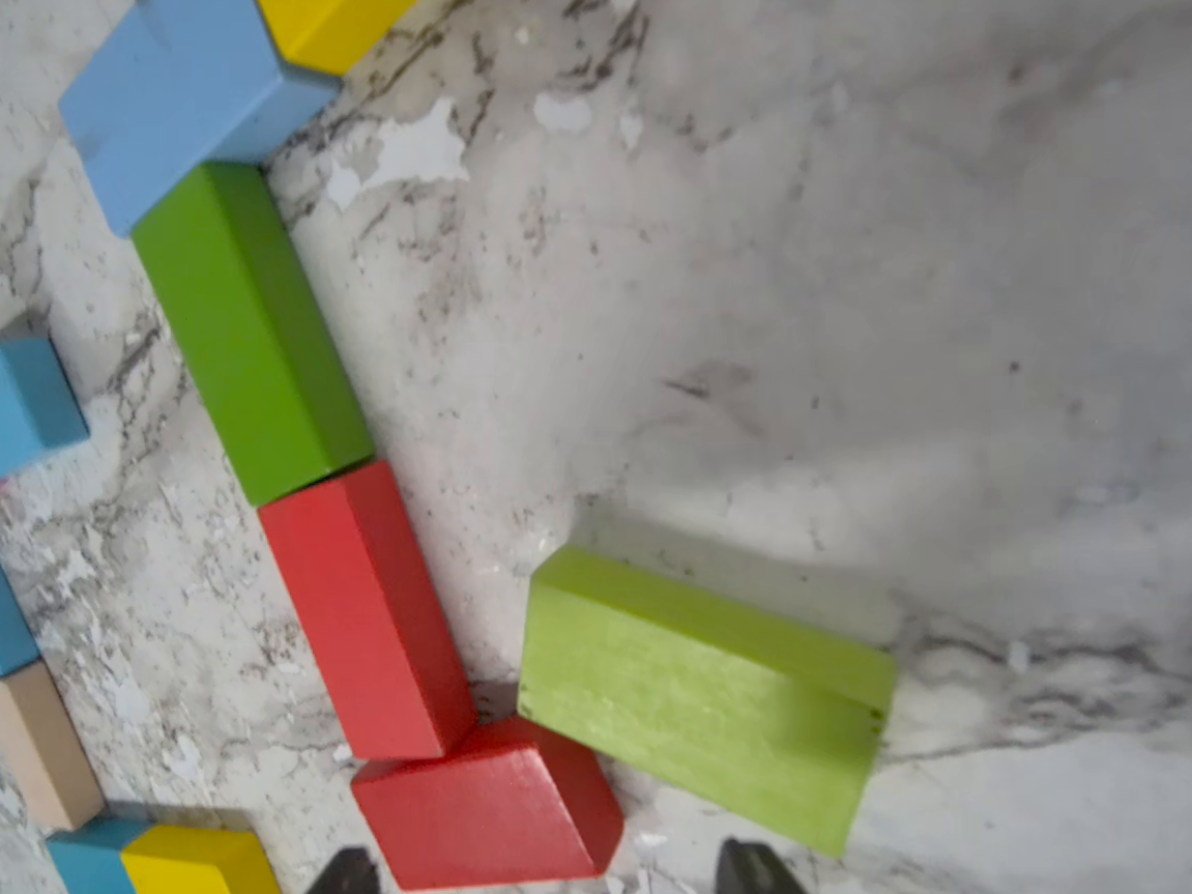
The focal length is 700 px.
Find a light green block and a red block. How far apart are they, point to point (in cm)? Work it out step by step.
Light green block: at (700, 696), depth ~ 11.5 cm
Red block: at (369, 612), depth ~ 14.7 cm
Gap in the image plane ~ 6.3 cm
Depth gap = 14.7 - 11.5 = 3.2 cm
Straight-line distance = sqrt(gap in the image plane**2 + depth gap**2) = sqrt(6.3**2 + 3.2**2) = 7.1 cm
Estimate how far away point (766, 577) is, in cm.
11.9
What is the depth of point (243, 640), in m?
0.197
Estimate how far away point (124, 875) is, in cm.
24.8
